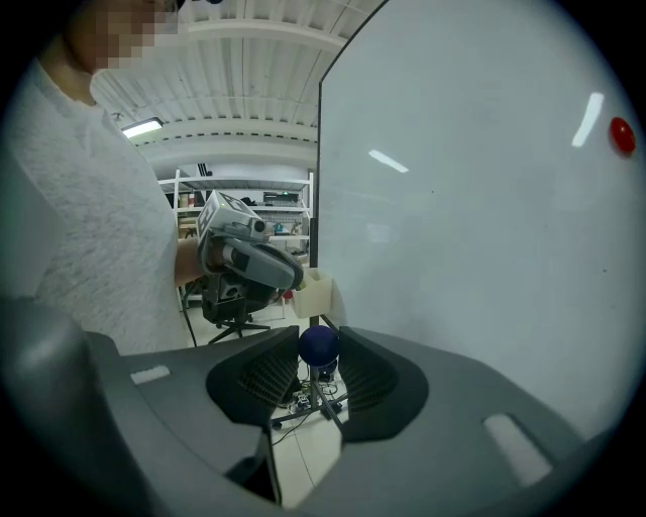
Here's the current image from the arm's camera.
[request] How far off is the point at (x=384, y=135) from whoever took this picture, in centimeters?
[reply] 22.9
[request] Could you work out the distance between the point at (x=299, y=209) and the dark blue round magnet seen at (x=318, y=346), in centimeters?
[reply] 227.3
[request] in the picture how much farther away the point at (x=306, y=146) is than the point at (x=239, y=285)
Answer in centimeters.
[reply] 231.2
[request] How far does the camera sit from the point at (x=416, y=336), in centimeters?
[reply] 19.4
